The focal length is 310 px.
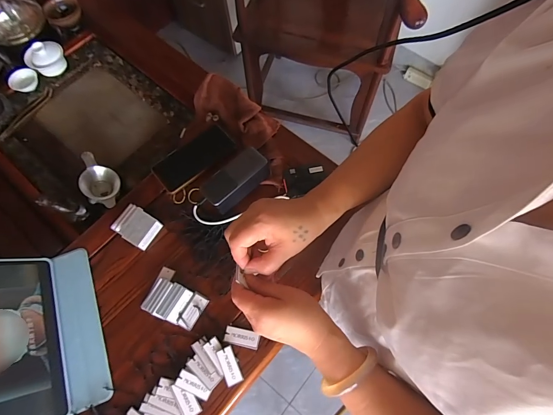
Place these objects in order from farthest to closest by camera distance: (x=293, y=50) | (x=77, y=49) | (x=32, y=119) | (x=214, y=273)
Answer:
(x=293, y=50) → (x=77, y=49) → (x=32, y=119) → (x=214, y=273)

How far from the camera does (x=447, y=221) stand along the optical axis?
0.204 meters

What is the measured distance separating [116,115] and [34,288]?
0.425 metres

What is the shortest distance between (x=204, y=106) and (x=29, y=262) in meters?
0.451

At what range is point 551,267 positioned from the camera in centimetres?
15.1

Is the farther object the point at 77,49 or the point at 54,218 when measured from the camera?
the point at 77,49

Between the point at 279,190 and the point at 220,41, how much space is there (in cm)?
142.1

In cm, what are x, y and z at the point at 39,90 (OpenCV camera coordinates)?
(-59.9, -29.4, 81.4)

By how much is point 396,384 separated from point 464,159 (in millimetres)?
233

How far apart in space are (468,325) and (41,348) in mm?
621

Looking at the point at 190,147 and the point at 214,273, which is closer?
the point at 214,273

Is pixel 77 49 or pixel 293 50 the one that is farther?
pixel 293 50

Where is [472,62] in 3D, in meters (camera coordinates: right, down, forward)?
(0.163, -0.120, 0.259)

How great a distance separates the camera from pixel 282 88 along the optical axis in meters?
1.652

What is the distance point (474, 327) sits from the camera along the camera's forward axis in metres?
0.172

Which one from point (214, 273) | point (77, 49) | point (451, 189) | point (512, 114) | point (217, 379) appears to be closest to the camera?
point (512, 114)

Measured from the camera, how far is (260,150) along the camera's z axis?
0.639 metres

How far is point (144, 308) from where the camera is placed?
53.5cm

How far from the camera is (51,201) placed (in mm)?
583

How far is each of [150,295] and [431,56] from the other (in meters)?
1.580

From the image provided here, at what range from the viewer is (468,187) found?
202 mm

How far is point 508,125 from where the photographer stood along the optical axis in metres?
0.189

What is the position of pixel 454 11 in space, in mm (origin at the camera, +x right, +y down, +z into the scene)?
(722, -795, 1277)
